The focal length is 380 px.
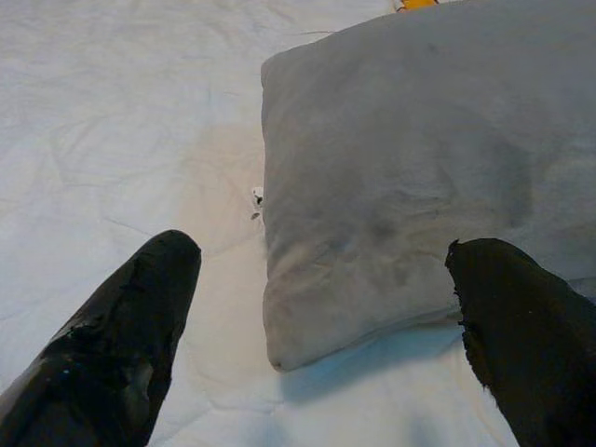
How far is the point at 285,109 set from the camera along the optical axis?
0.23 meters

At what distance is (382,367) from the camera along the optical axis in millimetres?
223

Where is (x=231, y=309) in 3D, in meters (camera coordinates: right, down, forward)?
(-0.042, 0.056, 0.246)

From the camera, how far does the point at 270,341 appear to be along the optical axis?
183 millimetres

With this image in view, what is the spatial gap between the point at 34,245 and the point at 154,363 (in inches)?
10.75

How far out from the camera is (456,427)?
20.7 cm

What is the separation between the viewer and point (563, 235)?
0.17 meters

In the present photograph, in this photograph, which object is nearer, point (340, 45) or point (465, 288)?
point (465, 288)

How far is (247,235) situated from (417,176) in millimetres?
155

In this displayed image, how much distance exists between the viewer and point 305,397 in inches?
8.49

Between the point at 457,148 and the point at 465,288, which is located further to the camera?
the point at 457,148

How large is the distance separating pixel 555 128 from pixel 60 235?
1.064ft

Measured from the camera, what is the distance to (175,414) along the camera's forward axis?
0.21 metres

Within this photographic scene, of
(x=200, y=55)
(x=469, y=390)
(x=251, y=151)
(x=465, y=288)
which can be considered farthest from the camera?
(x=200, y=55)

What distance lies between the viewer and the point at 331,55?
23.6 centimetres

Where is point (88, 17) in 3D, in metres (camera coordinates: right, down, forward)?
(-0.338, -0.336, 0.616)

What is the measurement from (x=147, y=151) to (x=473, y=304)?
0.34 m

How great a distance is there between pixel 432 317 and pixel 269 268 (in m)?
0.09

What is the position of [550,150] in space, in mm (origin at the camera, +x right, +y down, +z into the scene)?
(111, -32, 164)

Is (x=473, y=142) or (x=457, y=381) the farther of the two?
(x=457, y=381)

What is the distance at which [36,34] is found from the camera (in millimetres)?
563

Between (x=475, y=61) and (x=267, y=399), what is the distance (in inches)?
8.33

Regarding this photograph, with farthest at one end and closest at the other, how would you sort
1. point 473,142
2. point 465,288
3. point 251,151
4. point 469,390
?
point 251,151 → point 469,390 → point 473,142 → point 465,288
